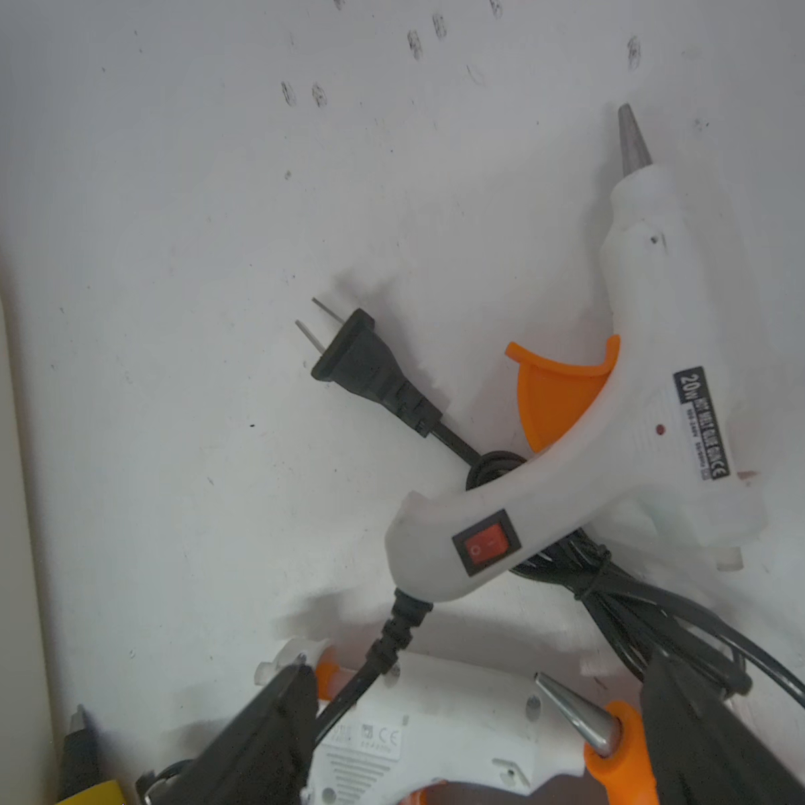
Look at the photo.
How far do I shift left or right to line up with the white glue gun located at (651, 334) (cm)?
Answer: Roughly 5.8 centimetres right.
How far do I shift left or right to line up with the shiny metal nozzle located at (632, 139) (cm)?
Answer: Roughly 5.9 centimetres right.
Point the gripper at the shiny metal nozzle located at (632, 139): going by the camera picture, up or down?
Answer: Up, in its own frame.
What's the along-axis gap between the gripper tips and the white glue gun located at (651, 334) (cm)?
Answer: Roughly 6.3 centimetres.
I'm the arm. In my wrist camera, how far is the white glue gun located at (651, 334) above or below where I'm pointing (cm)?
Answer: I'd say 4.9 centimetres up.
After going 5 centimetres forward, am I still short of the shiny metal nozzle located at (632, 139)? (Y/N)
Answer: Y
